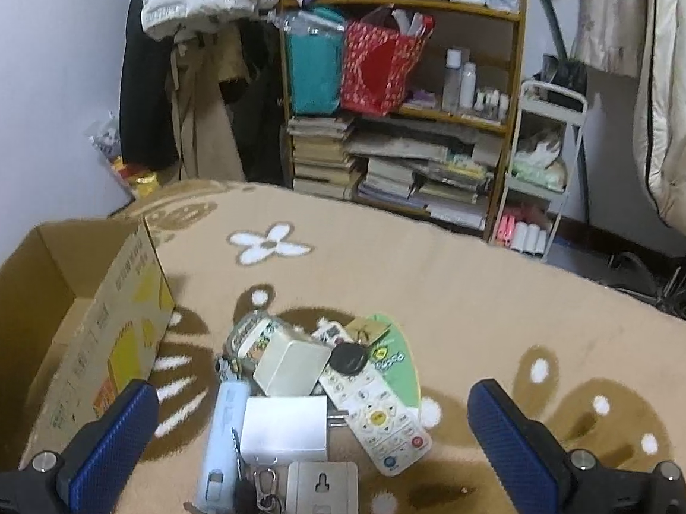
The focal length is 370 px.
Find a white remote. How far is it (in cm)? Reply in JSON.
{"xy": [379, 419], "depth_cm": 25.2}
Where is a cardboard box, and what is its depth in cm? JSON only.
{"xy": [29, 341], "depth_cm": 28.7}
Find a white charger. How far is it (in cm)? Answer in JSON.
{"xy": [283, 430], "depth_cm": 24.9}
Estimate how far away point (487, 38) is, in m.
0.890
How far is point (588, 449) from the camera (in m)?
0.222
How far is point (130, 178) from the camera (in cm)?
113.2
